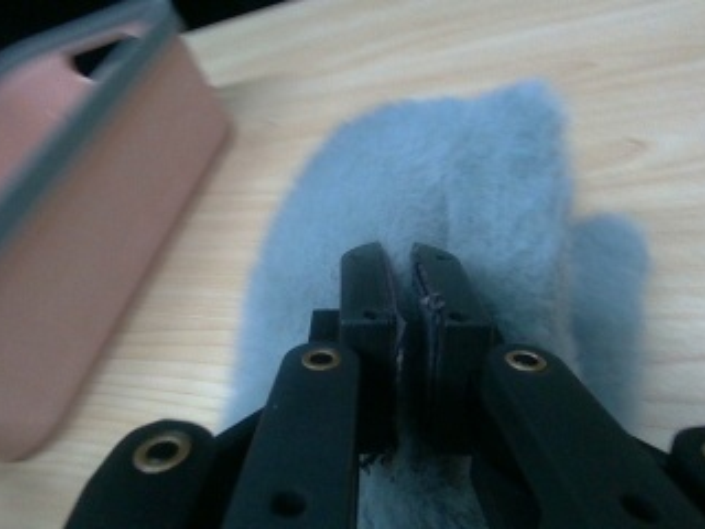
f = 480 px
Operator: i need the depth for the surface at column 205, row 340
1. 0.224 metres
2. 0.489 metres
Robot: 1
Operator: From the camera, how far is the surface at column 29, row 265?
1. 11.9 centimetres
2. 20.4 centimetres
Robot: 2
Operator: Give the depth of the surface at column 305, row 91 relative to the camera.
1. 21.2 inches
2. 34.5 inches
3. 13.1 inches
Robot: 3
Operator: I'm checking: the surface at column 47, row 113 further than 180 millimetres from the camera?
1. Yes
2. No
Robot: 1
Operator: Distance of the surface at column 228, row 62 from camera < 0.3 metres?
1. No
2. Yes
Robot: 1
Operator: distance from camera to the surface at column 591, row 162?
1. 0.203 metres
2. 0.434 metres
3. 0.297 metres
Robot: 1
